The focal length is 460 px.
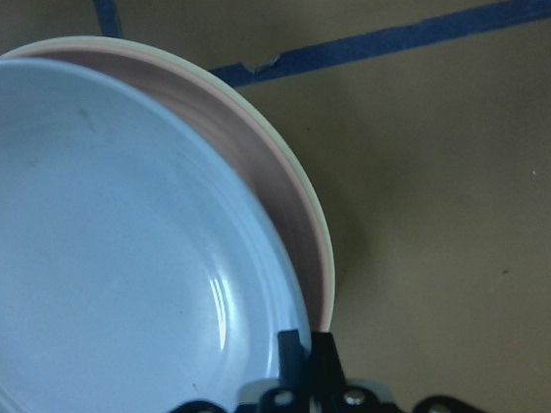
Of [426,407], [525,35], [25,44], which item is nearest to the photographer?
[426,407]

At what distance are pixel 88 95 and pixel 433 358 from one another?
0.197 metres

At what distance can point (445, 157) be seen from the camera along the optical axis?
0.195m

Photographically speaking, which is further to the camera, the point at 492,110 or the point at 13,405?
the point at 13,405

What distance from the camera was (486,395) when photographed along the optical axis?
0.227 meters

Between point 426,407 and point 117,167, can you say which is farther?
point 117,167

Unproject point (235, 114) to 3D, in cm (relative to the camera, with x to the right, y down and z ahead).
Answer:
(-1.7, -4.0, 19.5)

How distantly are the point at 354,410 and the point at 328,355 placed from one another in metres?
0.030

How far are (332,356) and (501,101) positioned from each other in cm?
12.4

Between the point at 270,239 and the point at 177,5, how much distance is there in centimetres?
10.7

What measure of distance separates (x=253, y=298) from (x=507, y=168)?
0.123 m

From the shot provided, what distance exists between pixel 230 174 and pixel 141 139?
0.039 meters

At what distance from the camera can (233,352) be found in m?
0.216

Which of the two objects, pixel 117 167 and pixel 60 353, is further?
pixel 60 353

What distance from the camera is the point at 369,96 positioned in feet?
0.628

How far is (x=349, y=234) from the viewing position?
21.1 centimetres

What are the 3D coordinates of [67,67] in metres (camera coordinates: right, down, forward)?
(-0.079, -0.053, 0.170)

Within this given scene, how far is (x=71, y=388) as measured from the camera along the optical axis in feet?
0.736

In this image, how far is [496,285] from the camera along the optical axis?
0.209 meters

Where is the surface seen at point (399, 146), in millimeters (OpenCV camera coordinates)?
(53, -26, 196)

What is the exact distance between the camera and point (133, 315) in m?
0.216

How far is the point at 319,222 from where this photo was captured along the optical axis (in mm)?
203

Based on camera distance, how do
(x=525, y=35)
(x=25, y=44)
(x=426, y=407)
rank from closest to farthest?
(x=426, y=407) → (x=525, y=35) → (x=25, y=44)
